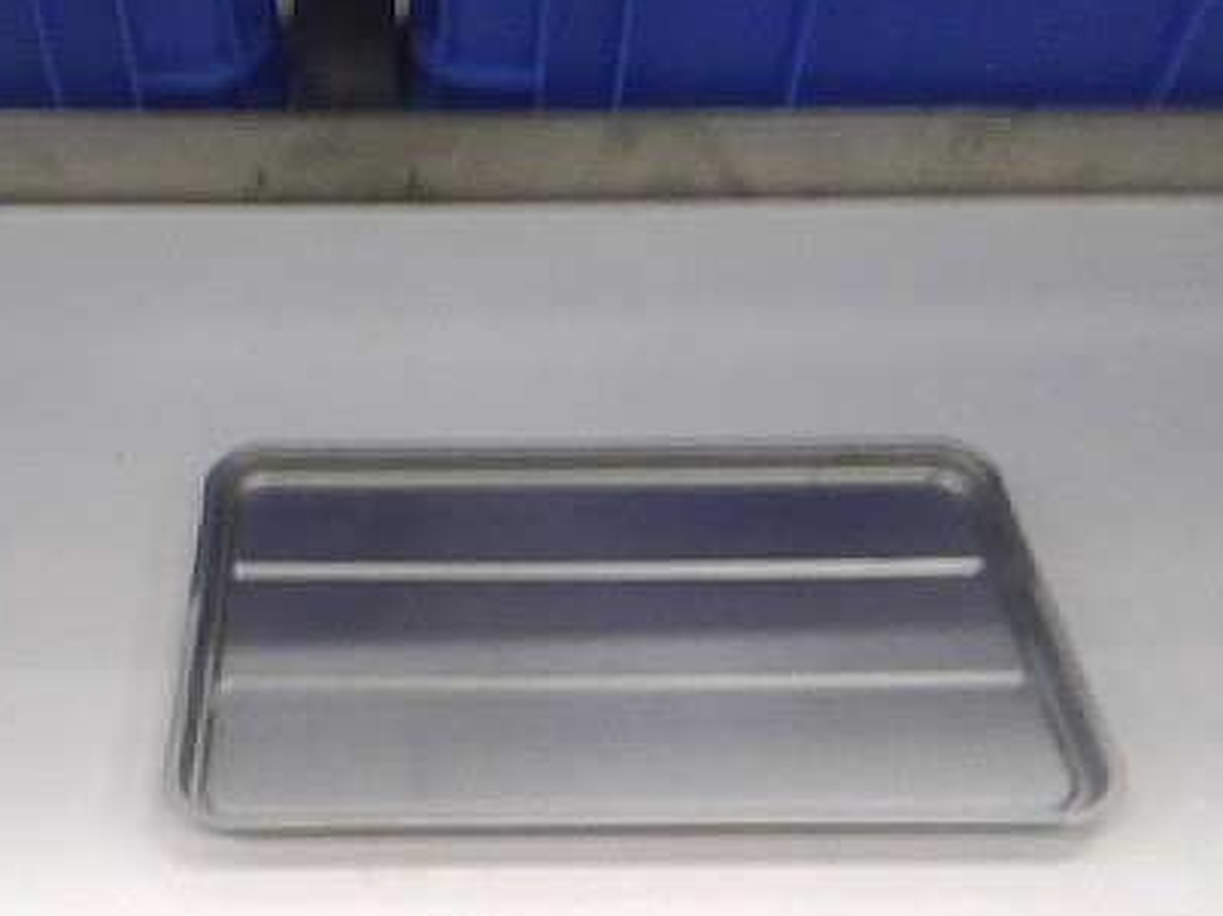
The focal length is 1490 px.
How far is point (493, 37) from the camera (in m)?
0.537
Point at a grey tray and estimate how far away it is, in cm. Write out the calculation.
Pixel: (447, 635)
Edge pixels: (188, 640), (1059, 635)
Size in the image = sqrt((1059 - 188)^2 + (640 - 635)^2) = 871 px
Physical size ≈ 23.7 cm
Depth = focal length * physical size / size in the image = 1490 * 23.7 / 871 = 40.5 cm
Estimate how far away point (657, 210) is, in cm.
57.0
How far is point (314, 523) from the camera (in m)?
0.445
